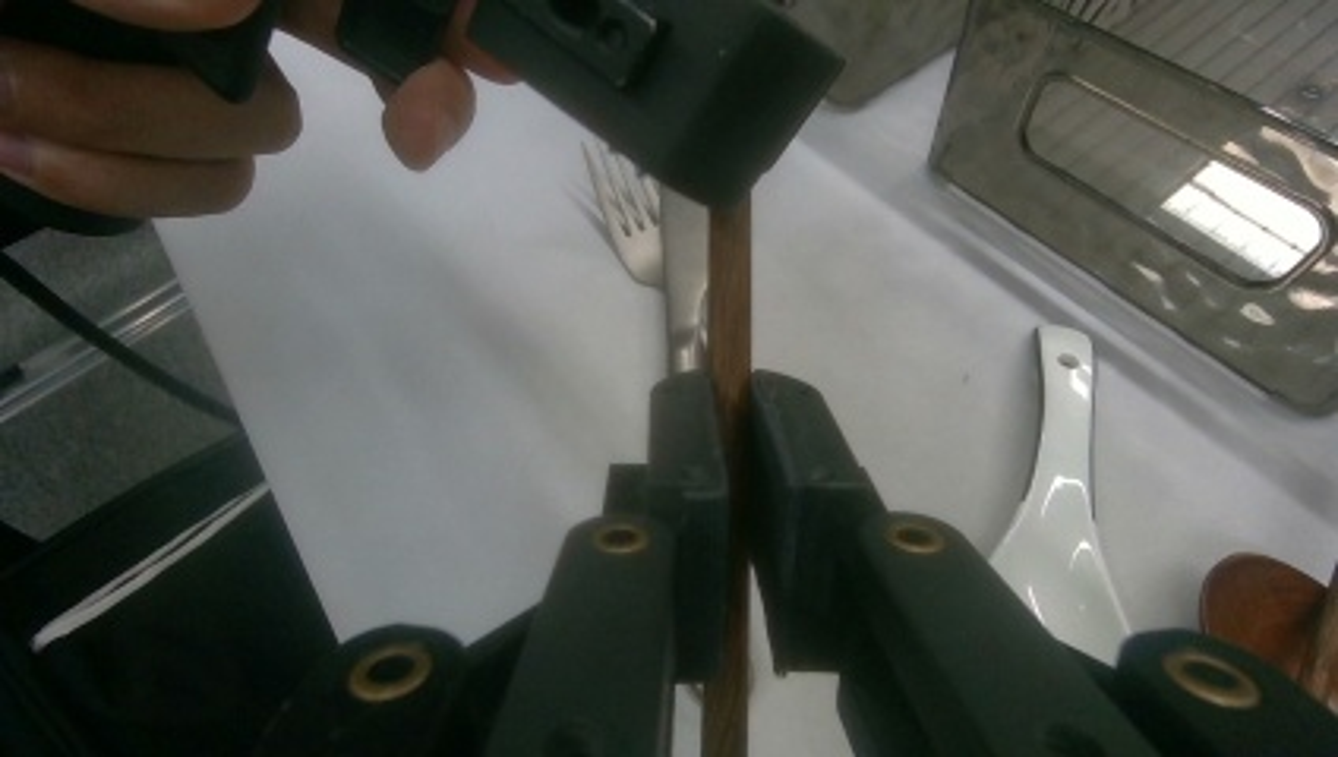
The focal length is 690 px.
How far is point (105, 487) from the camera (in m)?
1.02
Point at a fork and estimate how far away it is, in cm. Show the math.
Position in the image: (632, 222)
Endpoints: (600, 217), (658, 201)
Span in the image = sqrt((658 - 600)**2 + (217 - 201)**2) = 60 px
Real span ~ 2.3 cm
Distance = focal length * real span / span in the image = 690 * 2.3 / 60 = 26.4 cm
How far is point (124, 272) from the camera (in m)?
1.23
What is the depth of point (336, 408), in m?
0.24
